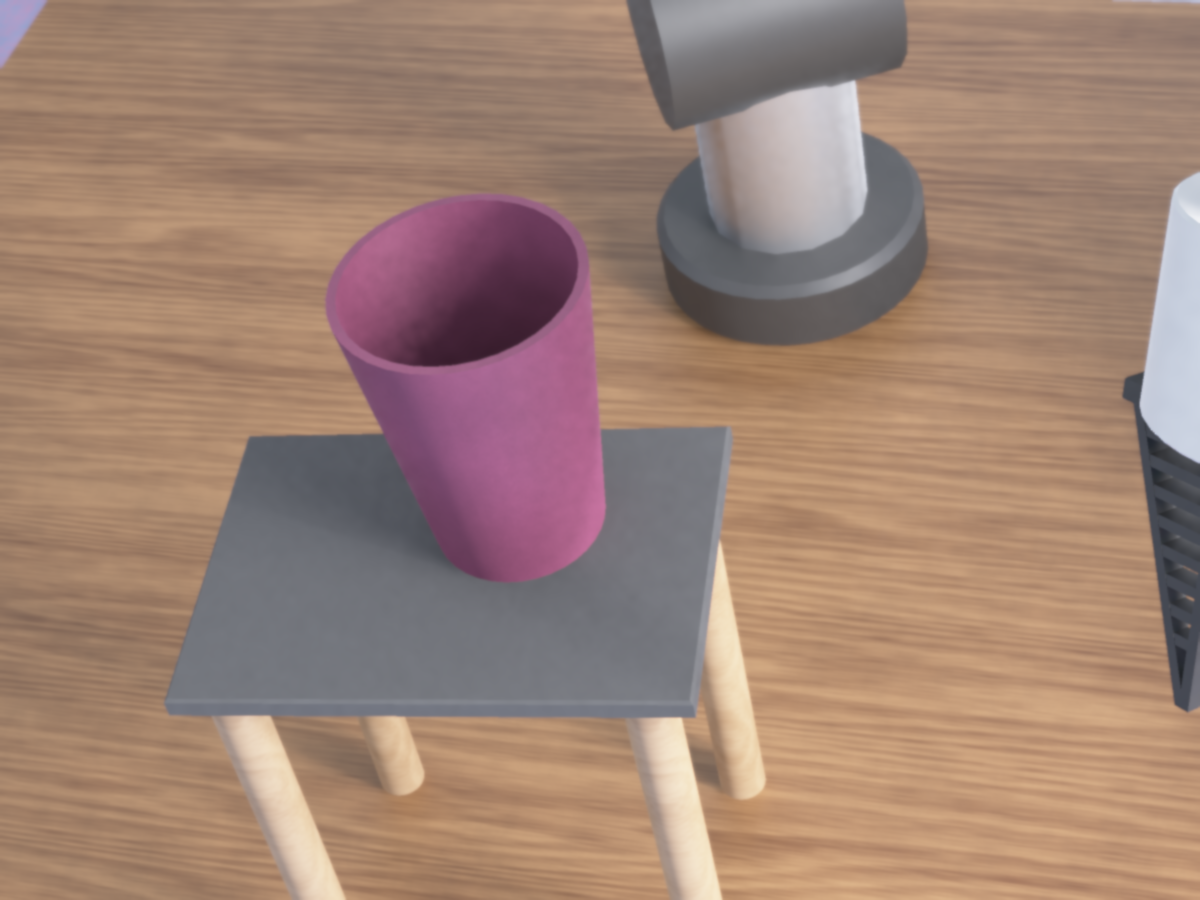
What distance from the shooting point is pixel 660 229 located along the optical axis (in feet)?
3.569

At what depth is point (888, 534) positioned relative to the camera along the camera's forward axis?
985 mm

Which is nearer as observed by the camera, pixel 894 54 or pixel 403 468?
pixel 403 468

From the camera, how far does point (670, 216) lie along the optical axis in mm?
1089

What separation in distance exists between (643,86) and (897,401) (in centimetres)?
26.1

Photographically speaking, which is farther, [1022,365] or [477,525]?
[1022,365]

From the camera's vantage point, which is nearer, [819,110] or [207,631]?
[207,631]

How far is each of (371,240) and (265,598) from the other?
12.2 centimetres

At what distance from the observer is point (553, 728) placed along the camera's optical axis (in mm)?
944

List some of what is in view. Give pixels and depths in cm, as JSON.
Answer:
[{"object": "cup", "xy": [496, 416], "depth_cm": 69.9}]

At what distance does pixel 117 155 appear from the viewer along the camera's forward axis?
1.247 meters

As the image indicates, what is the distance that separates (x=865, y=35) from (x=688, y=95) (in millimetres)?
74

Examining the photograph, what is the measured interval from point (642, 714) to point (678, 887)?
0.307 feet

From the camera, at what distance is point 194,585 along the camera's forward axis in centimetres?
102.8

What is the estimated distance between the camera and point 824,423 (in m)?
1.034

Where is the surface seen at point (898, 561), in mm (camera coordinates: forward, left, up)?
(975, -117, -44)

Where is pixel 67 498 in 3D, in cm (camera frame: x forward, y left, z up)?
(107.7, 23.1, -2.1)

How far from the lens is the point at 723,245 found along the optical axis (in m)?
1.070
